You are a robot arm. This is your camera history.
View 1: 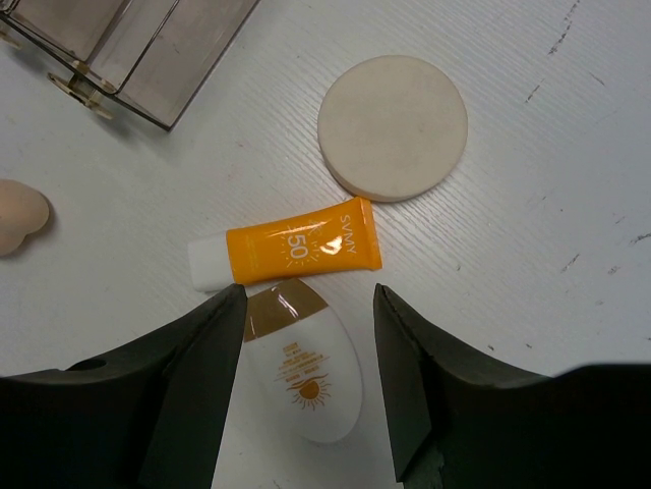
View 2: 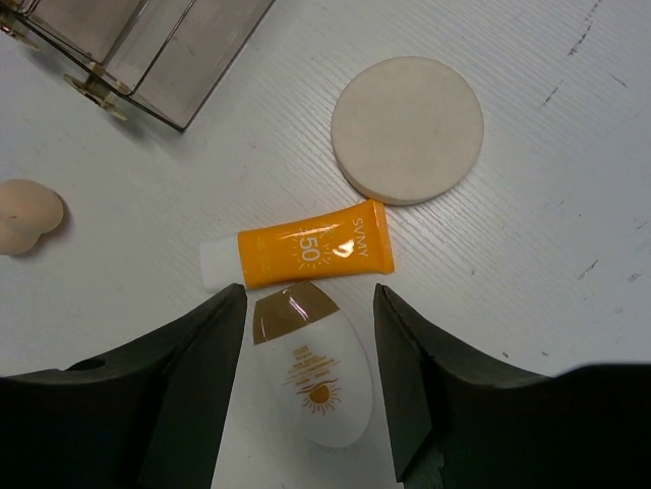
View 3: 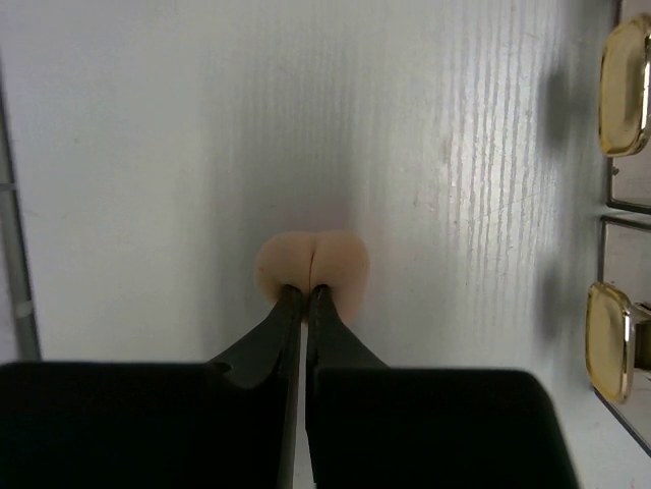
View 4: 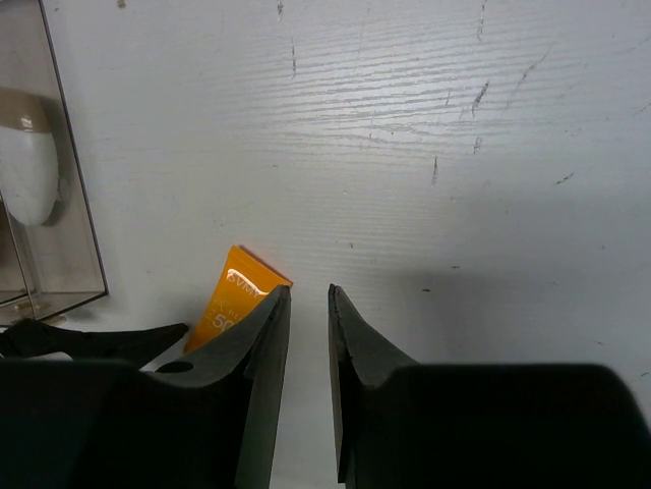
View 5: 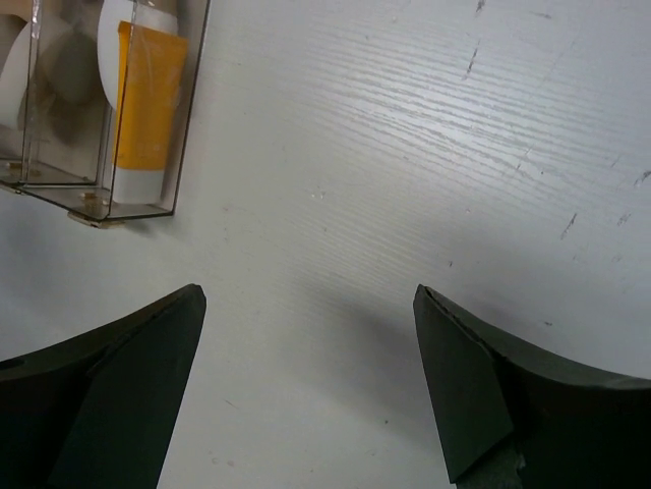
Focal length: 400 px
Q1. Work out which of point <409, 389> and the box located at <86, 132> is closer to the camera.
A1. point <409, 389>

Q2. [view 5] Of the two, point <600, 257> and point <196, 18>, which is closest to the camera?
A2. point <600, 257>

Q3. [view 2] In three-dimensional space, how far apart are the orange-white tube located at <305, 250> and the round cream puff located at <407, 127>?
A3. 3.6 in

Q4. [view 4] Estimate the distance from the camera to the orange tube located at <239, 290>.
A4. 10.3 in

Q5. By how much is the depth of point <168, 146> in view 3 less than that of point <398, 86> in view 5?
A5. 2.1 in

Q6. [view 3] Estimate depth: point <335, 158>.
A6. 6.7 in

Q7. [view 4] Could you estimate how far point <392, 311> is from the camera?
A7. 9.6 in

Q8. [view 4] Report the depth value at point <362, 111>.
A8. 8.8 in

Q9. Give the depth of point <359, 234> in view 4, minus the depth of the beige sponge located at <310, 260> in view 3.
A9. 3.6 in

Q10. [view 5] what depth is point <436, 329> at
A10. 4.9 in

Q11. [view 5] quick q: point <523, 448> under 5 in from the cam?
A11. yes

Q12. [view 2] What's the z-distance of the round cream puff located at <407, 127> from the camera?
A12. 9.1 in

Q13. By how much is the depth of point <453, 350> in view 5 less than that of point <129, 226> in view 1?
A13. 6.3 in

